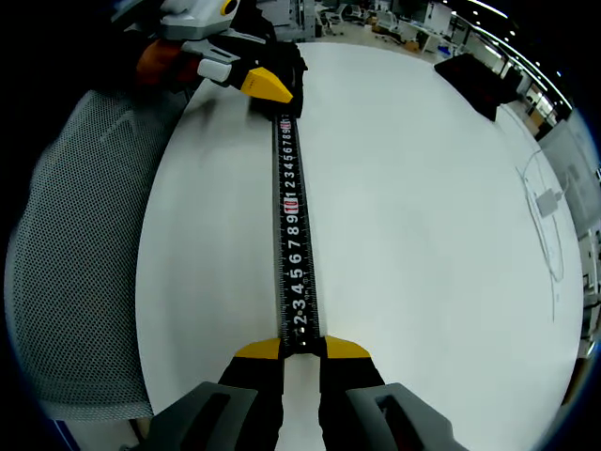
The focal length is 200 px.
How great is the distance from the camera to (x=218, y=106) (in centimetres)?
20.4

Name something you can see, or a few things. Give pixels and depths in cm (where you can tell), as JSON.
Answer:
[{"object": "blade", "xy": [292, 216], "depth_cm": 13.3}, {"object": "case", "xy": [279, 65]}]

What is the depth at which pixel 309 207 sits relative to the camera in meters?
0.152

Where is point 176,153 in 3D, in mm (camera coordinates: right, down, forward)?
(-145, -98, 182)

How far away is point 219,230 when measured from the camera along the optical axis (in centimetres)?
14.9

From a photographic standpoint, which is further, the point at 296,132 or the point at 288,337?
the point at 296,132

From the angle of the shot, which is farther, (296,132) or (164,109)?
(164,109)

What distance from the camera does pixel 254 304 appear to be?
0.428ft

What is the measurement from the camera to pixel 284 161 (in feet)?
0.504

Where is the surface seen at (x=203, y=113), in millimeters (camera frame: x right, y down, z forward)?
(-131, -167, 204)

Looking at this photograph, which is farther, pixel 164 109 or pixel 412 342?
pixel 164 109

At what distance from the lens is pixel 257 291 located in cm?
13.3

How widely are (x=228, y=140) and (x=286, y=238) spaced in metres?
0.134

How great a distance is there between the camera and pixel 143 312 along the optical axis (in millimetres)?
127

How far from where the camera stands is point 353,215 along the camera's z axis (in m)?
0.149

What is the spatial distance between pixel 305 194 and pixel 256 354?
11.0 cm

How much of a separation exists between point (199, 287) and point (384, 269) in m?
0.139

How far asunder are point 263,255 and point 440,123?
0.278 metres
